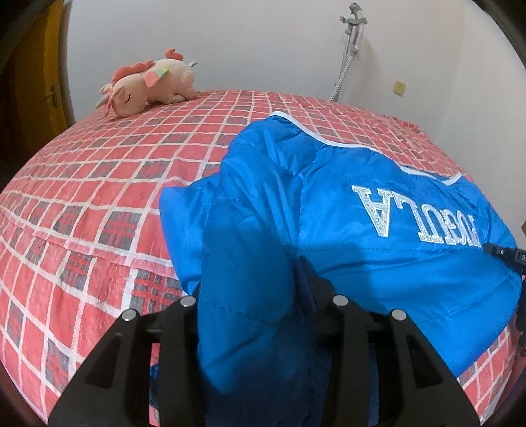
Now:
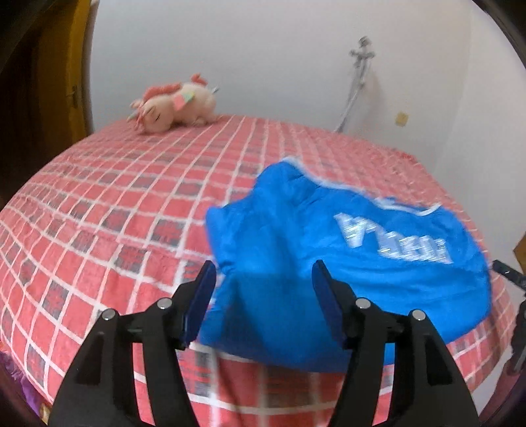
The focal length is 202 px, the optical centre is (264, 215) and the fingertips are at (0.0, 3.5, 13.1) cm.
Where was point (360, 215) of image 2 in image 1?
[383, 182]
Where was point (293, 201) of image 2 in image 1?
[285, 173]
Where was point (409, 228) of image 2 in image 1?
[440, 199]
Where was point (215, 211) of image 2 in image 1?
[171, 194]
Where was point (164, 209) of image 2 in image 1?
[119, 199]
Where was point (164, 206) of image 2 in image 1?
[120, 195]
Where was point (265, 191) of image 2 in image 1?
[240, 159]
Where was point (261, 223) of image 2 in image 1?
[236, 209]
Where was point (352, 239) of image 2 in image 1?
[380, 218]
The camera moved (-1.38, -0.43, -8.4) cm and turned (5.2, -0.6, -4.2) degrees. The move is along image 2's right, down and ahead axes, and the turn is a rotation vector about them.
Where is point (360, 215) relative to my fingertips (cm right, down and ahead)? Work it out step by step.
Match in image 1: (383, 182)
Lens distortion: too large to triangulate
Estimated depth: about 24.0 cm
Right of the camera: about 12.3 cm
Down from the camera: about -0.1 cm
Offset = (right, down, depth) - fingertips = (12.3, -0.1, 24.0) - (0.0, 3.5, 13.1) = (12.3, -3.6, 10.9) cm
Would the fingertips close on that exact spot? no
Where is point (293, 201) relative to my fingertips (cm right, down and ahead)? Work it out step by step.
Match in image 1: (285, 173)
Lens distortion: small
With the camera's turn undone = (285, 173) rotated by (-5.2, 0.6, 4.2) degrees = (289, 193)
Parallax in y = 193 - 201 = -8 px, too small to triangulate
Estimated depth: about 23.3 cm
Right of the camera = (x - centre x) * depth / focal length = (293 - 264) * 23.3 / 202 = 3.3 cm
Down from the camera = (y - centre y) * depth / focal length = (201 - 215) * 23.3 / 202 = -1.6 cm
Offset = (right, down, depth) - fingertips = (3.3, -1.6, 23.3) - (0.0, 3.5, 13.1) = (3.3, -5.1, 10.2) cm
Would the fingertips close on that exact spot? no
